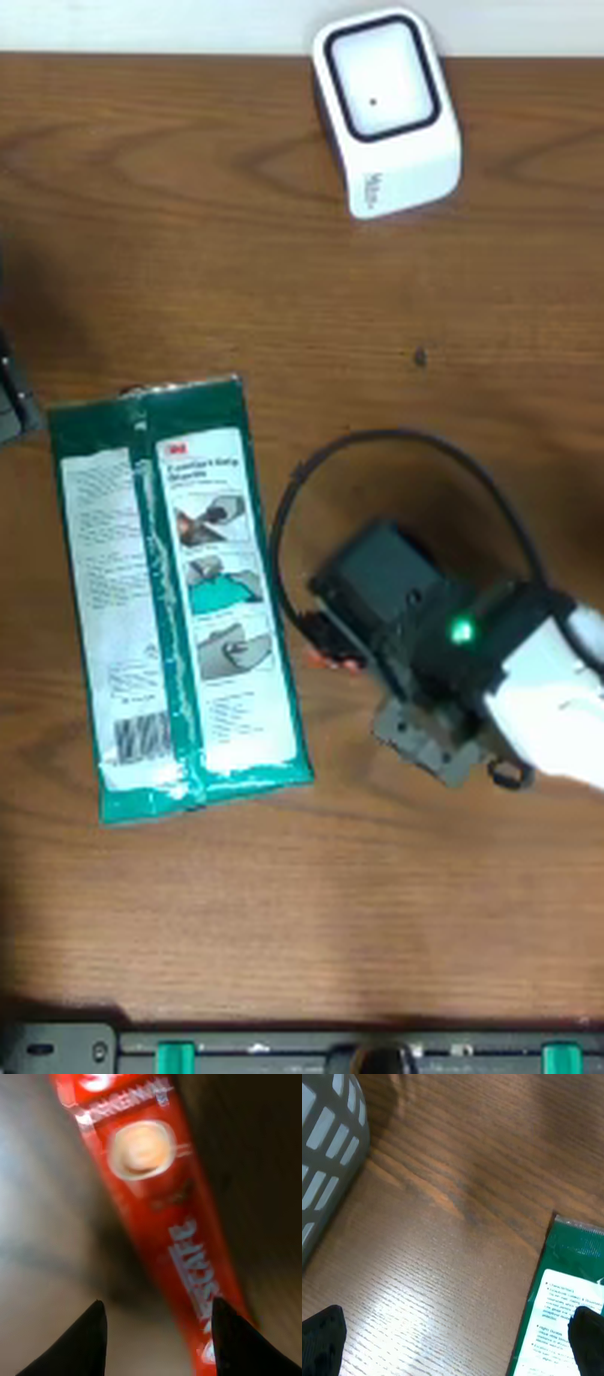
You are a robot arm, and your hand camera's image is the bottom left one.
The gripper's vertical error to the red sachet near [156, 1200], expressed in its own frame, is 42 mm up.
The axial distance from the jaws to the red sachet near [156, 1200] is 10 mm.
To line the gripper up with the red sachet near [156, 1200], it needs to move 1 mm to the right.
